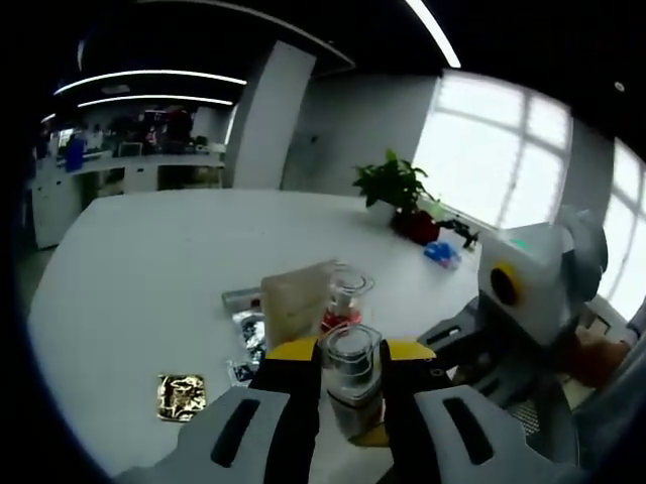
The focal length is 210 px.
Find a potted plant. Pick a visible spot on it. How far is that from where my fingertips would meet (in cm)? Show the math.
Where the fingertips would meet: at (339, 331), depth ≈ 12.4 cm
Potted plant: at (391, 187), depth ≈ 91.4 cm
Forward = object depth - fingertip depth = 91.4 - 12.4 = 79.0 cm
Right of the fingertips ≈ 21.3 cm
Down from the fingertips ≈ -32.6 cm
Total distance = sqrt(forward^2 + right^2 + down^2) = sqrt(79.0^2 + 21.3^2 + (-32.6)^2) = 88.1 cm
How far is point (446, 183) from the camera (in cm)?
198.0
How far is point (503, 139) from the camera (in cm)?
148.9
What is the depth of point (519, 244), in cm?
8.3
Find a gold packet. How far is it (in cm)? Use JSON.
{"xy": [189, 393], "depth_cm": 15.0}
